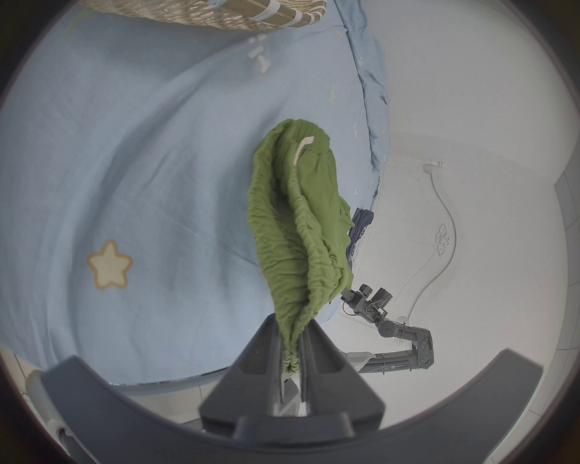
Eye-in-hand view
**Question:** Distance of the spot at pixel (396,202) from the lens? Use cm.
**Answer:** 102.1

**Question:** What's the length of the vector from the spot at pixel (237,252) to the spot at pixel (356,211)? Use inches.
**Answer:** 24.2

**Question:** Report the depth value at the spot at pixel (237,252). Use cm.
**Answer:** 17.5

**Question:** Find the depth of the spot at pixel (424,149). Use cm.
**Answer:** 110.5

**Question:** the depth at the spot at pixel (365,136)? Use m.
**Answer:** 0.583

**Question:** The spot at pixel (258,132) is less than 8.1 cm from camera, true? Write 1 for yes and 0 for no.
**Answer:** 0

